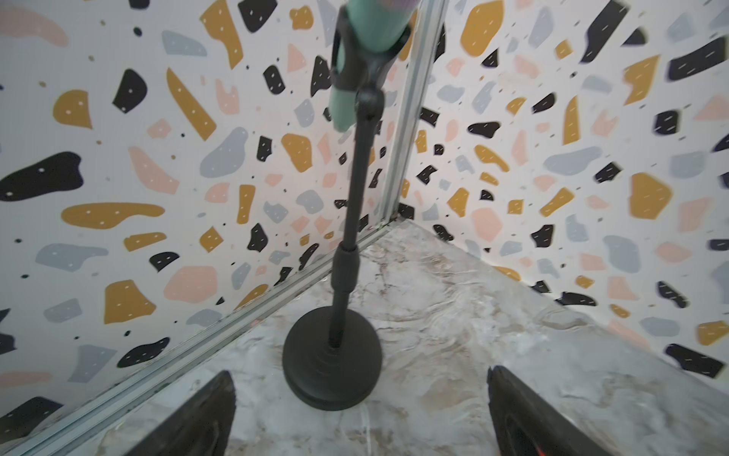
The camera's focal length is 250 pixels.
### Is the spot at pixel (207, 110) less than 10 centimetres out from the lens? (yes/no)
No

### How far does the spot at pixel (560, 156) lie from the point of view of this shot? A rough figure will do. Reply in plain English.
The camera's distance to the spot at pixel (560, 156) comes out to 39 centimetres.

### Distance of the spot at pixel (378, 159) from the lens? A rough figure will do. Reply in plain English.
Seen from the camera, the spot at pixel (378, 159) lies at a depth of 51 centimetres.

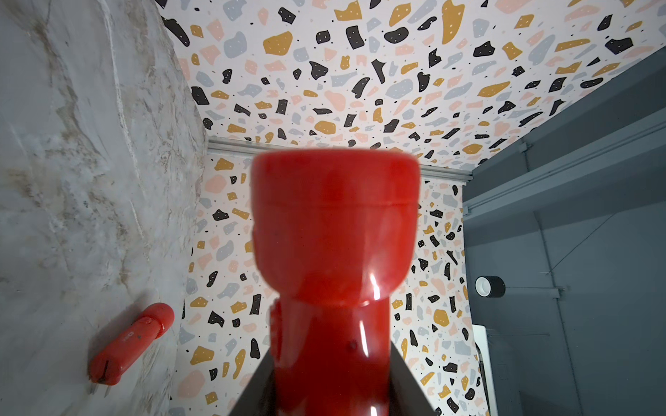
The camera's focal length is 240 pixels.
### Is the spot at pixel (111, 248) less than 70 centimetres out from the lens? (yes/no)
Yes

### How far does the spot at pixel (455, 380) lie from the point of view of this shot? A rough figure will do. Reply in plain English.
The camera's distance to the spot at pixel (455, 380) comes out to 78 centimetres.

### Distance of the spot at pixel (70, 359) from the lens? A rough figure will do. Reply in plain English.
Seen from the camera, the spot at pixel (70, 359) lies at a depth of 23 centimetres.

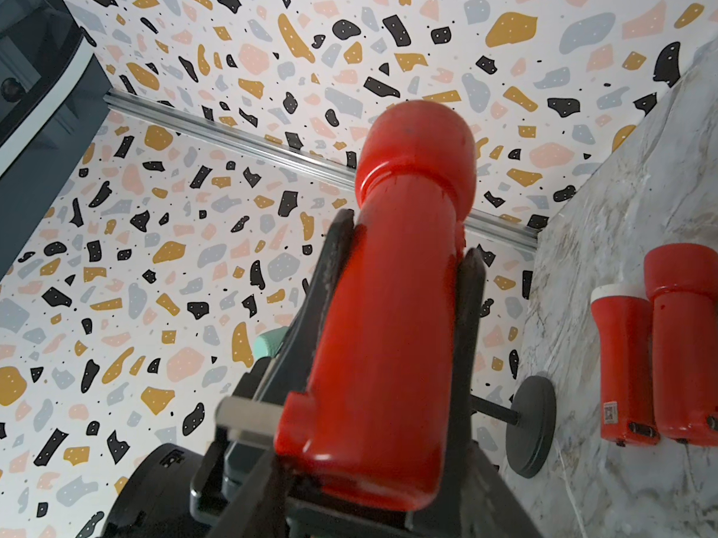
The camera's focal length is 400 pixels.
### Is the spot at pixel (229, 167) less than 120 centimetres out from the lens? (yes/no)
Yes

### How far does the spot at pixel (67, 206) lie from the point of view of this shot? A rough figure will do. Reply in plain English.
The camera's distance to the spot at pixel (67, 206) comes out to 83 centimetres.

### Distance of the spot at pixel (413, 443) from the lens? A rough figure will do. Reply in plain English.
Seen from the camera, the spot at pixel (413, 443) lies at a depth of 8 centimetres.

